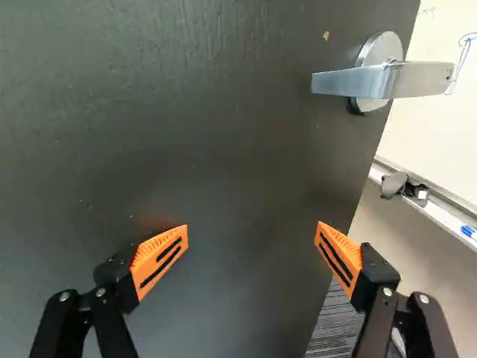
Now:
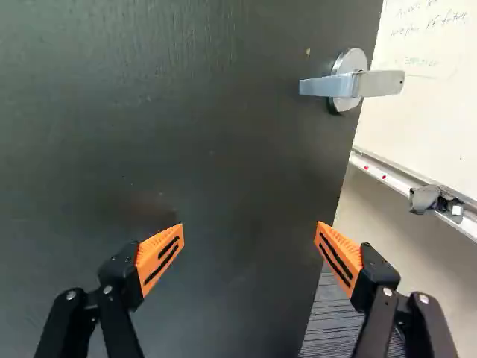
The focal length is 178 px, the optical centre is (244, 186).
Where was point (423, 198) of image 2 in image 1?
[392, 185]
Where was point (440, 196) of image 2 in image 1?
[407, 182]
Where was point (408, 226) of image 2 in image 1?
[383, 211]
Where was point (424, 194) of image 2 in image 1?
[393, 180]
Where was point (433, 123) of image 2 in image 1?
[404, 114]
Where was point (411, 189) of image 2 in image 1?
[383, 176]
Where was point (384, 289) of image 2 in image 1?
on the gripper
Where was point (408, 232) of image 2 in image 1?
[383, 217]
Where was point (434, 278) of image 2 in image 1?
[406, 258]
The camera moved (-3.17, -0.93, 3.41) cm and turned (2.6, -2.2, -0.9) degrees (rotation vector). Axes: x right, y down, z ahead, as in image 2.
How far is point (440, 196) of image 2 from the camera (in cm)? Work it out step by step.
Same point in image 1: (407, 182)
Lens distortion: too large to triangulate
Estimated depth ~ 52.9 cm
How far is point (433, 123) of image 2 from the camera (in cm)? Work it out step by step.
Same point in image 1: (404, 114)
Lens distortion: too large to triangulate
Estimated depth ~ 56.8 cm
